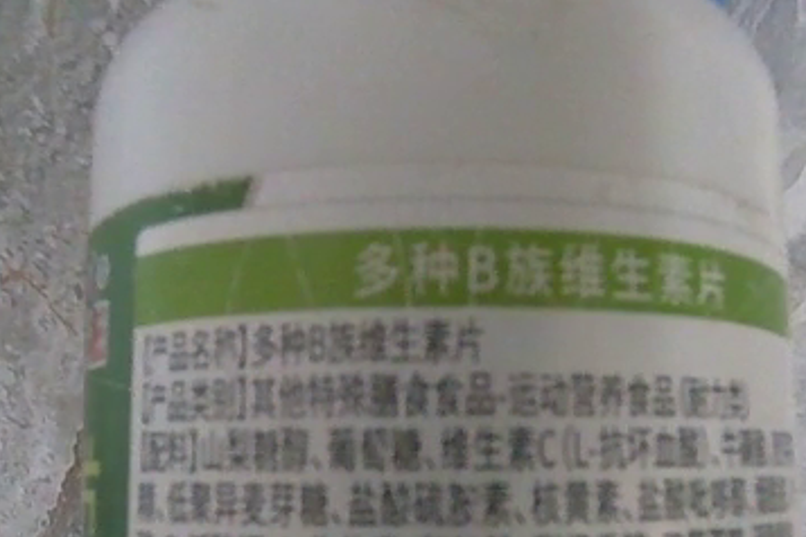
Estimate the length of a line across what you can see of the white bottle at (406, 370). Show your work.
Actual span ≈ 4.5 cm
Opposite edges: (89, 370), (789, 370)
Span in the image = 789 - 89 = 700 px
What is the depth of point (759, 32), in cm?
12.6
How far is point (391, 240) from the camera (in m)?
0.05
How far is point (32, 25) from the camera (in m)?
0.16
